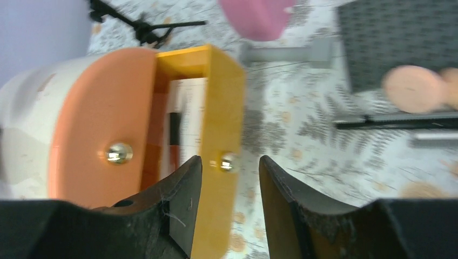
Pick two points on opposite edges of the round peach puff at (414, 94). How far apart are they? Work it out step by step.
Real size ≈ 5.4 cm
Edge pixels: (414, 66), (414, 113)
Size in the image = 113 − 66 = 47 px
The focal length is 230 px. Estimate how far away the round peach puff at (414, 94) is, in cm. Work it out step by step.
Distance from the camera = focal length × real size / size in the image = 230 × 5.4 / 47 = 26.4 cm
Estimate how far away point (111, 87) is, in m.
0.201
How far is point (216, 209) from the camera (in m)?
0.239
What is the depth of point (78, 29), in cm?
64.3
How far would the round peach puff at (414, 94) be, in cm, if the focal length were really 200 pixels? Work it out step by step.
Distance from the camera = focal length × real size / size in the image = 200 × 5.4 / 47 = 23.0 cm
